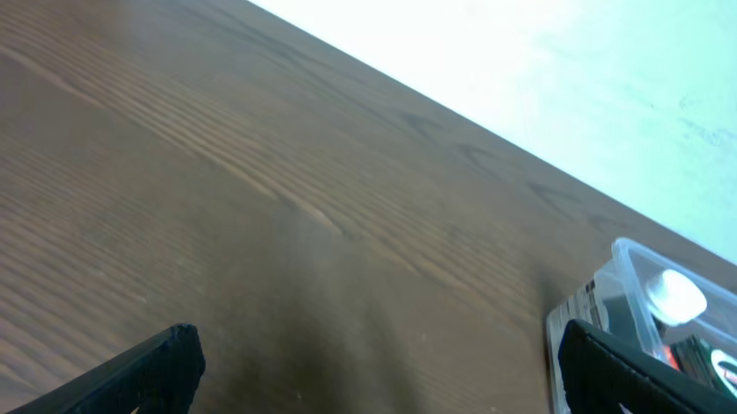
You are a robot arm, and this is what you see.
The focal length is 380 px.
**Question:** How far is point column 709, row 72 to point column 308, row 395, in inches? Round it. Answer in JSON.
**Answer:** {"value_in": 24}

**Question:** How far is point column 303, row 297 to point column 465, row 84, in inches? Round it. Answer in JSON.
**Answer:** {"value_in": 17}

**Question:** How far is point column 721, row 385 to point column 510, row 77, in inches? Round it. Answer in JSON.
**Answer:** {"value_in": 16}

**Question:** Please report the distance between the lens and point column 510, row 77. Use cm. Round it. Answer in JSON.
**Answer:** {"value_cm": 54}

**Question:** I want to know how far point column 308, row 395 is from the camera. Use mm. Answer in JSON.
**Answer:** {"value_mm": 219}

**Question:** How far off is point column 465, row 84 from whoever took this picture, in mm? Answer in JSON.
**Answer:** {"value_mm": 565}

